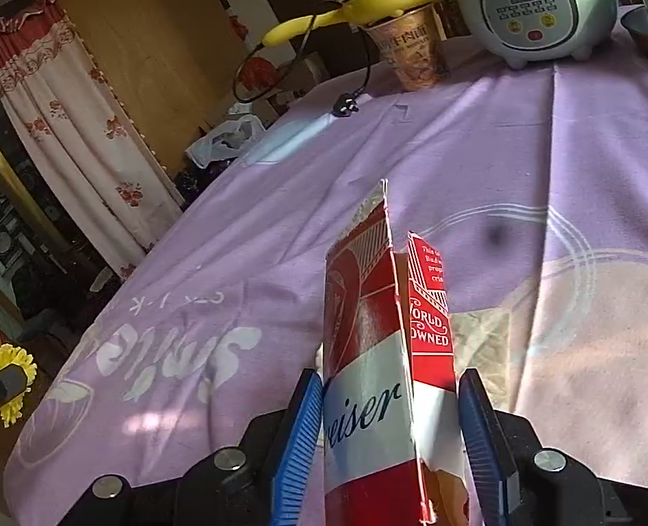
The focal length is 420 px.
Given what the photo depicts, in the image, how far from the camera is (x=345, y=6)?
520 mm

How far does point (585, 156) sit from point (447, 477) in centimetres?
27.9

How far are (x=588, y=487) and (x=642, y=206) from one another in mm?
222

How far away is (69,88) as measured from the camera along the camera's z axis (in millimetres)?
1555

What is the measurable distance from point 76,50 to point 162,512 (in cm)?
216.8

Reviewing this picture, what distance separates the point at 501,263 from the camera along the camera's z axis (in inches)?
9.35

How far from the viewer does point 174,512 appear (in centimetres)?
6.3

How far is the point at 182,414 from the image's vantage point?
0.28 metres

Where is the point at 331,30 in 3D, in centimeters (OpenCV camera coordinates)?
(-0.1, -135.7, 220.0)

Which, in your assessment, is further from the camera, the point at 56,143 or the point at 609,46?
the point at 56,143

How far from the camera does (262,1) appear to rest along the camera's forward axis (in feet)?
7.35

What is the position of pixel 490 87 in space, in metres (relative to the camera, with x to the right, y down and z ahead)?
(0.195, -0.216, 0.452)

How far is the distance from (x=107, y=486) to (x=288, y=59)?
8.867 feet

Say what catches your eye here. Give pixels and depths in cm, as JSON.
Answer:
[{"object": "torn red-and-white carton", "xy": [384, 390], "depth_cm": 10.1}]

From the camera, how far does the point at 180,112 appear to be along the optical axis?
6.884ft

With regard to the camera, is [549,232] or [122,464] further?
[122,464]

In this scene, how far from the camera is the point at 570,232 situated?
8.84 inches

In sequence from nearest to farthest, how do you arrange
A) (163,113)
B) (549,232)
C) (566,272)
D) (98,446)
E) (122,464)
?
1. (566,272)
2. (549,232)
3. (122,464)
4. (98,446)
5. (163,113)
